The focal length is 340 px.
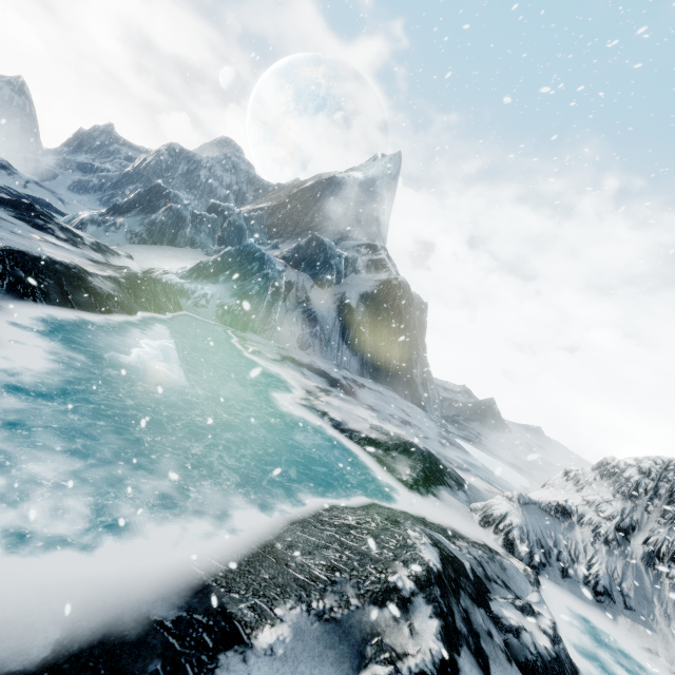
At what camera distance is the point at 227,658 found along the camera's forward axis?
2.87 meters

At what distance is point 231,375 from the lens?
12.6 metres

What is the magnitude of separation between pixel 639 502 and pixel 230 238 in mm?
38570

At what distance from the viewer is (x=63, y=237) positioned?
18.1 m

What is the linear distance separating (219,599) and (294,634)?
0.83 meters

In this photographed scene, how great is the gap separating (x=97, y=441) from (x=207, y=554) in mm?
2792

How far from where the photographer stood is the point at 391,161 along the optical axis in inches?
2250

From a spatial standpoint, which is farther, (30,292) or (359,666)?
(30,292)

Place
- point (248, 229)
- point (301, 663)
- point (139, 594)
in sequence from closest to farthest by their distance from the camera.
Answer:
point (301, 663), point (139, 594), point (248, 229)

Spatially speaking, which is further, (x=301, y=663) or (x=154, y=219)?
(x=154, y=219)

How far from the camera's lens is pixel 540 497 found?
1101cm

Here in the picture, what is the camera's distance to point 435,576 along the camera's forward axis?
14.6ft

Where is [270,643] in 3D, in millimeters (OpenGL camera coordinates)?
(-618, -2826, -3113)

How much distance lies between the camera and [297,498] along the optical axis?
21.5 ft

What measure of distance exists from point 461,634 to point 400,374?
26528 mm

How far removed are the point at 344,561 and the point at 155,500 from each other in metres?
2.80

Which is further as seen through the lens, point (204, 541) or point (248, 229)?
point (248, 229)

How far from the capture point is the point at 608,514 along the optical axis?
10.1 meters

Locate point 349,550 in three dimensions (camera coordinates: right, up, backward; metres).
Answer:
(0.17, -2.96, -4.70)

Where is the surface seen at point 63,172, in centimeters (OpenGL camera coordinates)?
(-5606, 3381, -6912)

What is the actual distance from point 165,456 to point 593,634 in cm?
961

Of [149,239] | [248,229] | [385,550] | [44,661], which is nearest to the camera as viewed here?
[44,661]

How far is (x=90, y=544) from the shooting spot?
12.1 ft
